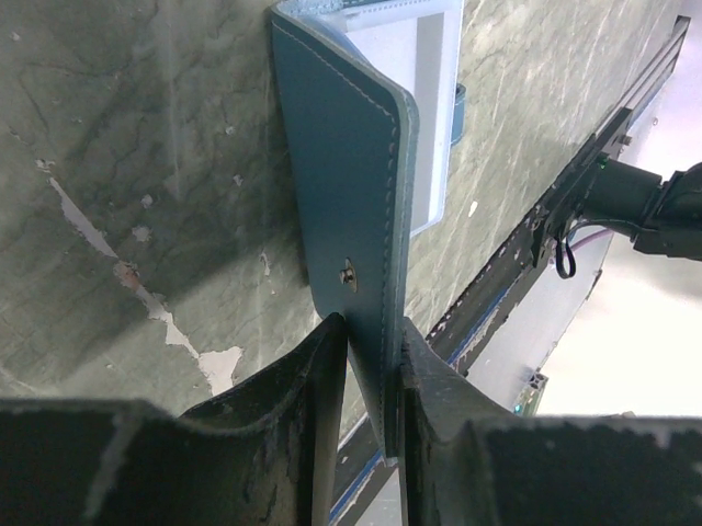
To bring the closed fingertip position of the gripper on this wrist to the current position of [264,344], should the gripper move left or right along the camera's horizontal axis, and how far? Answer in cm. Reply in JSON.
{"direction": "left", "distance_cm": 3.9}

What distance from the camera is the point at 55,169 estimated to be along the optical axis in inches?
4.12

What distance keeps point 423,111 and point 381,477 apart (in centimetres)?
28.8

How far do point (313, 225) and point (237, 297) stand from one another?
0.037 metres

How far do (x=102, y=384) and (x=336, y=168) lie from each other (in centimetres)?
9.0

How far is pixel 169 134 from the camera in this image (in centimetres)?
12.0

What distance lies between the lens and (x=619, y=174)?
1.365ft

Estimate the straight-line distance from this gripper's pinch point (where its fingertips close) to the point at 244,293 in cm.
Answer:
4.6

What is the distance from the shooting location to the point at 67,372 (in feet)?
0.418

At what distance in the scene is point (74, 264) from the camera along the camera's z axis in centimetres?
11.7

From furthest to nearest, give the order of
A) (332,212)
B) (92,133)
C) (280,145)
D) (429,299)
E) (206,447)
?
(429,299)
(280,145)
(332,212)
(92,133)
(206,447)

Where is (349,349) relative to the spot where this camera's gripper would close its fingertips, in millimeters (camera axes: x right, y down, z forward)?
(-6, 8, -3)

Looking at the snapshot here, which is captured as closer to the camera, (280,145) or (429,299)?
(280,145)

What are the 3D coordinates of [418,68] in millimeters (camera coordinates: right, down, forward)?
(24, -68, 163)

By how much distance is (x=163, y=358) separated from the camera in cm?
15.0

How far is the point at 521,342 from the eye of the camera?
1.934ft

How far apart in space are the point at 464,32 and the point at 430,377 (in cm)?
16.3

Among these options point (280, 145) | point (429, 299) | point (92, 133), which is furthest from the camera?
point (429, 299)

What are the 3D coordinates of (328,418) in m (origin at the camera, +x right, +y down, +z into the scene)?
(-0.005, 0.035, 0.109)

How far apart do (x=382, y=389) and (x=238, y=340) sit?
71 mm

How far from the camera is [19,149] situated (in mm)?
98

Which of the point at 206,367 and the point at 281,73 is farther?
the point at 206,367

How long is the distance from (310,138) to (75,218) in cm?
5.9

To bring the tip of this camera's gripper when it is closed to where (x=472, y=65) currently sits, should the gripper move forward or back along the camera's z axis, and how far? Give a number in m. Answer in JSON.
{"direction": "forward", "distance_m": 0.063}

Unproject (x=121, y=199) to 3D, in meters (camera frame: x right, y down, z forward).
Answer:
(-0.055, -0.015, 0.118)

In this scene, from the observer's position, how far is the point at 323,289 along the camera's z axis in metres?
0.163
